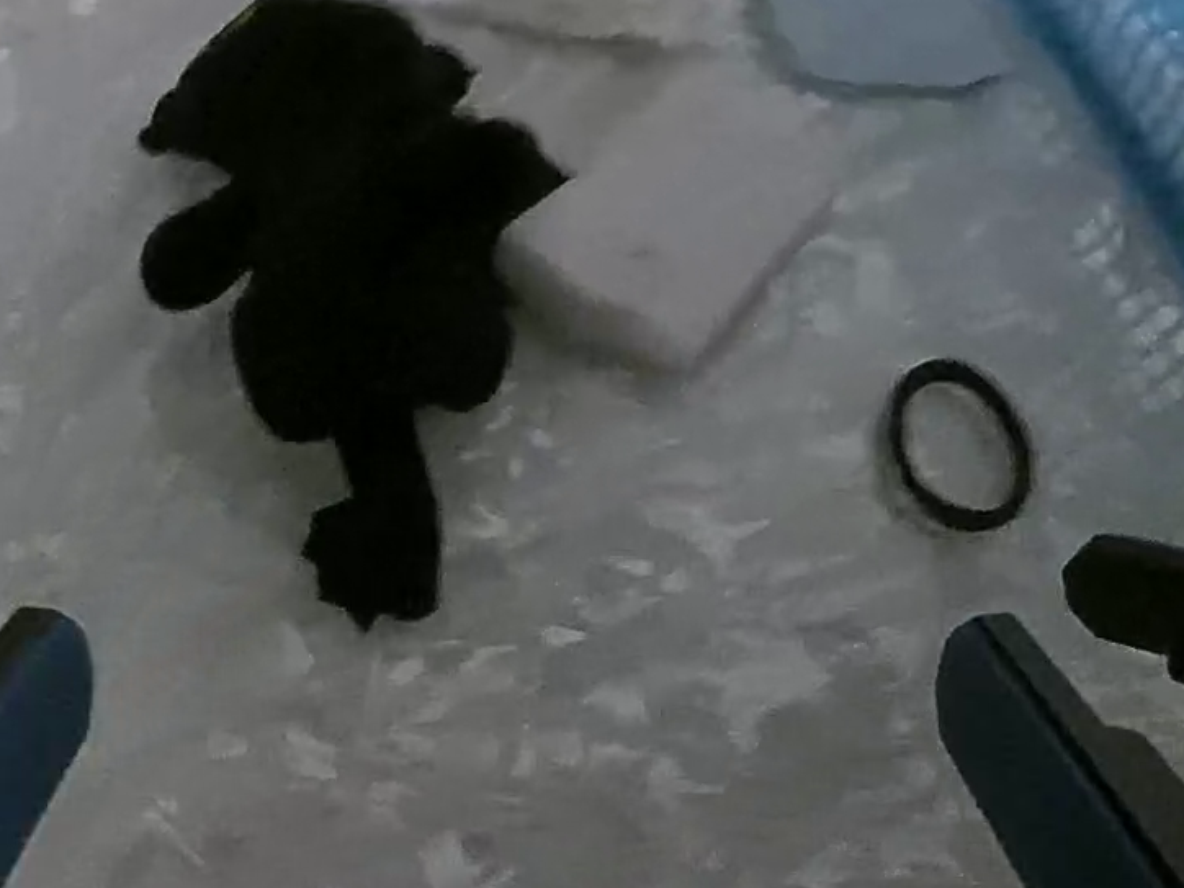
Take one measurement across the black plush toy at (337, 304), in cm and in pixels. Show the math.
Actual size ≈ 9.0 cm
Endpoints: (145, 246), (509, 356)
Size in pixels = sqrt((509 - 145)^2 + (356 - 246)^2) = 380 px
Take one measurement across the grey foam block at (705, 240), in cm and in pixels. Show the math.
Actual size ≈ 5.8 cm
Endpoints: (599, 148), (765, 292)
Size in pixels = sqrt((765 - 599)^2 + (292 - 148)^2) = 220 px
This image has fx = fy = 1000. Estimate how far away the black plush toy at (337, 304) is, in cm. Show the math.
Depth = focal length * actual size / size in pixels = 1000 * 9.0 / 380 = 23.7 cm
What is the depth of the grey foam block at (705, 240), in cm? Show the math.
Depth = focal length * actual size / size in pixels = 1000 * 5.8 / 220 = 26.4 cm
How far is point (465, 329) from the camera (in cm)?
22.4
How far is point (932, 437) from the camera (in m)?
0.255
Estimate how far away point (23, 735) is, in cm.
8.7
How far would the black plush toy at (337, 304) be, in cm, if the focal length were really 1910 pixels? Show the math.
Depth = focal length * actual size / size in pixels = 1910 * 9.0 / 380 = 45.2 cm
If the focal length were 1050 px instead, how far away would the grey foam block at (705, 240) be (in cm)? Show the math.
Depth = focal length * actual size / size in pixels = 1050 * 5.8 / 220 = 27.7 cm
